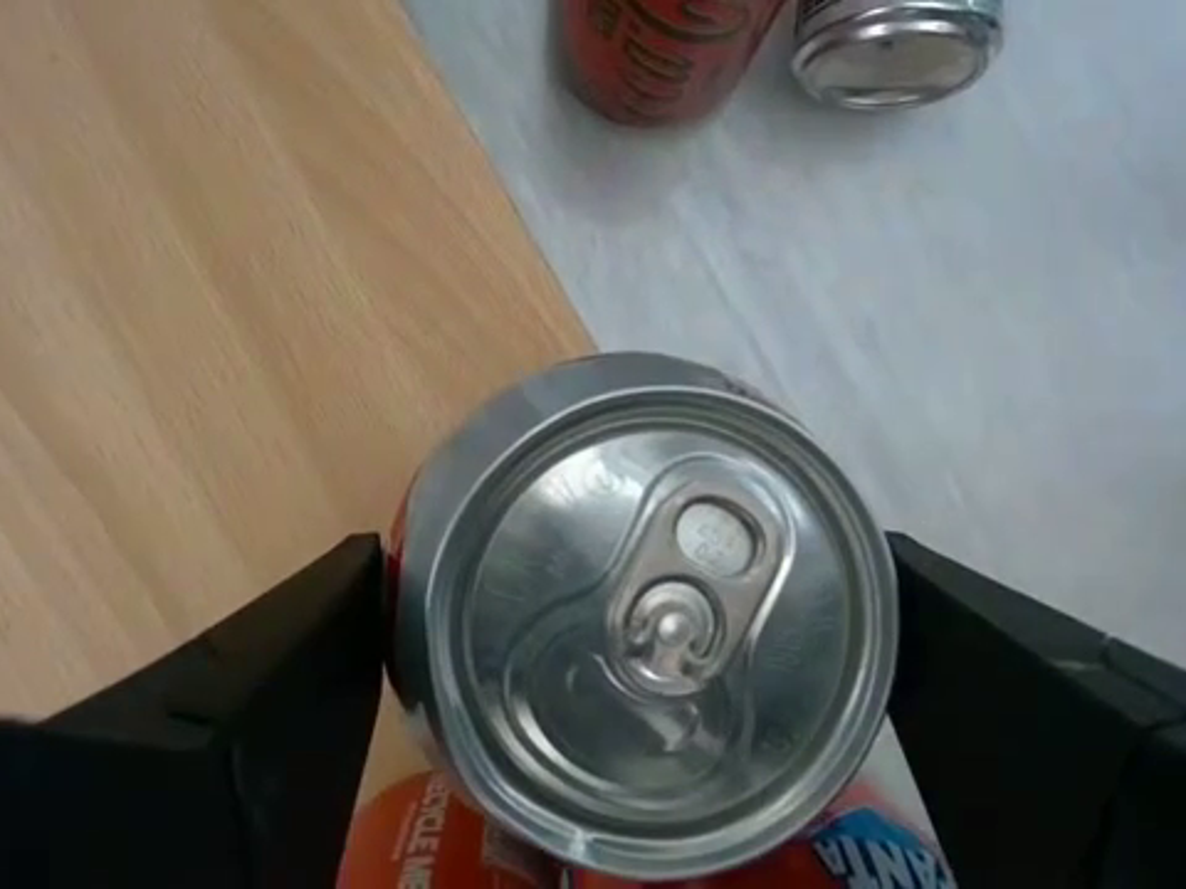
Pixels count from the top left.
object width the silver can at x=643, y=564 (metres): 0.057
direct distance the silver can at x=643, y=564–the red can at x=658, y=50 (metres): 0.170
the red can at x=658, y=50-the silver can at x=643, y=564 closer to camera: silver can
